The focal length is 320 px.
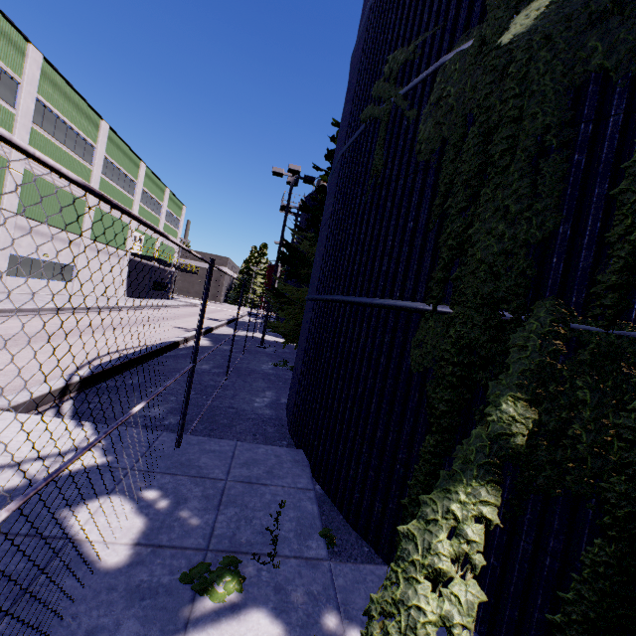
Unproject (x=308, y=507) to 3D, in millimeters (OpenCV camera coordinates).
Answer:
(-123, 2465, 4141)

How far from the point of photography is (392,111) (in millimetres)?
4840

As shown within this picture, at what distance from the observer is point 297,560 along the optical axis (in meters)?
3.23

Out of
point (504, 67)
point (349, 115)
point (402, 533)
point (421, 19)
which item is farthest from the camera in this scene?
point (349, 115)

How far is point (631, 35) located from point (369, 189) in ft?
9.88

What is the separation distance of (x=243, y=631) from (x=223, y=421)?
14.8 ft

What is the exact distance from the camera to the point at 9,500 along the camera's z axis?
1521mm

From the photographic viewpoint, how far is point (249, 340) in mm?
20438

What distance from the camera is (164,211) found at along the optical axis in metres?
43.1

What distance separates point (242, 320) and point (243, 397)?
105 ft

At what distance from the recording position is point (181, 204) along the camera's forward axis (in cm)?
4966

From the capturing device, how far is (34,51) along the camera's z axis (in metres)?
19.2

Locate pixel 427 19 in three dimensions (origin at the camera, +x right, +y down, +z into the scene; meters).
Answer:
(1.52, -4.15, 4.41)

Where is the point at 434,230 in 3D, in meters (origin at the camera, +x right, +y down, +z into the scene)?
(1.37, -1.03, 3.74)

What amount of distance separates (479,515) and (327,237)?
5.60 metres

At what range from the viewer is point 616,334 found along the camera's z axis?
2.37 meters

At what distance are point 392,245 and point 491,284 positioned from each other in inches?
65.0

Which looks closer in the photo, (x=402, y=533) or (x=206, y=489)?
(x=402, y=533)

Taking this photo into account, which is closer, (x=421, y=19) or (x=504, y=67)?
(x=504, y=67)

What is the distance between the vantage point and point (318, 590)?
2934 mm

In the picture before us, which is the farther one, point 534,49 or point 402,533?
point 534,49

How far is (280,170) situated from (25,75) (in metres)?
16.7

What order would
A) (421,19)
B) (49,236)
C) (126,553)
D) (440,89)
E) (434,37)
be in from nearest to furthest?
(126,553)
(440,89)
(434,37)
(421,19)
(49,236)
